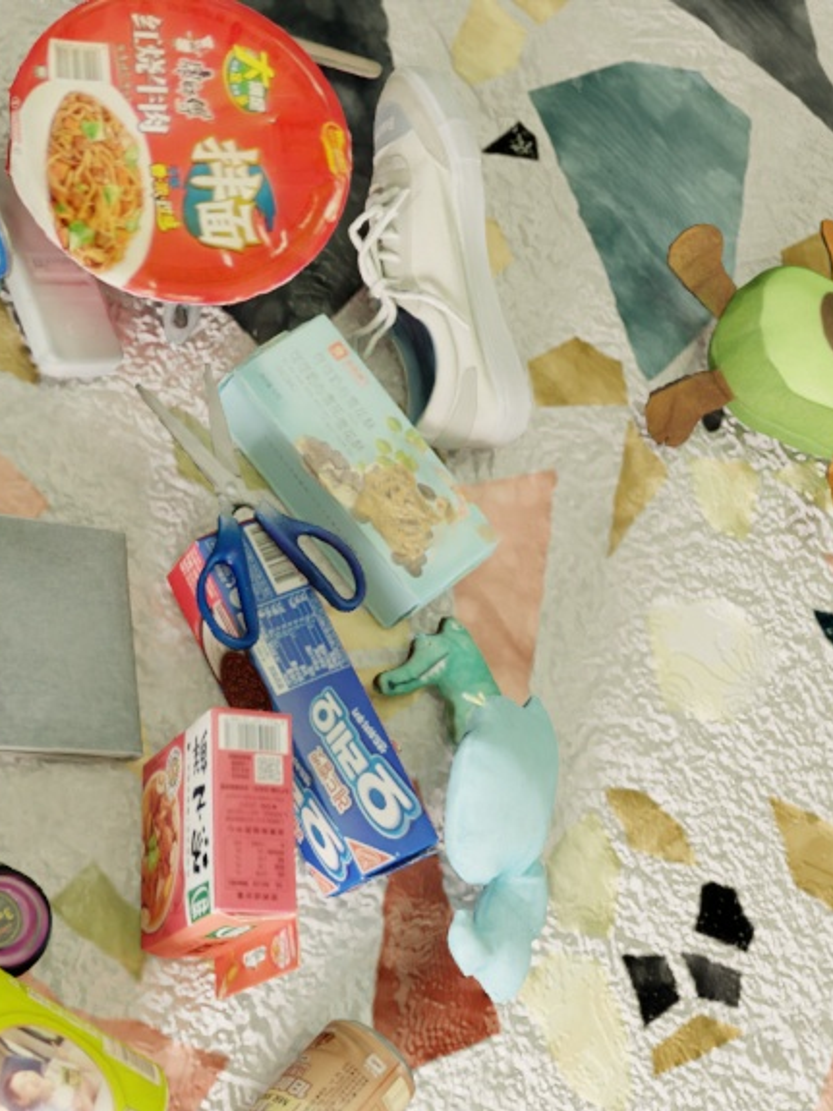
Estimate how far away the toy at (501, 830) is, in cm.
96.6
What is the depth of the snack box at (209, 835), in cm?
88.9
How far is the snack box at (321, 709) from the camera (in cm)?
96.5
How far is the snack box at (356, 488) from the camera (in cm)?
102.9
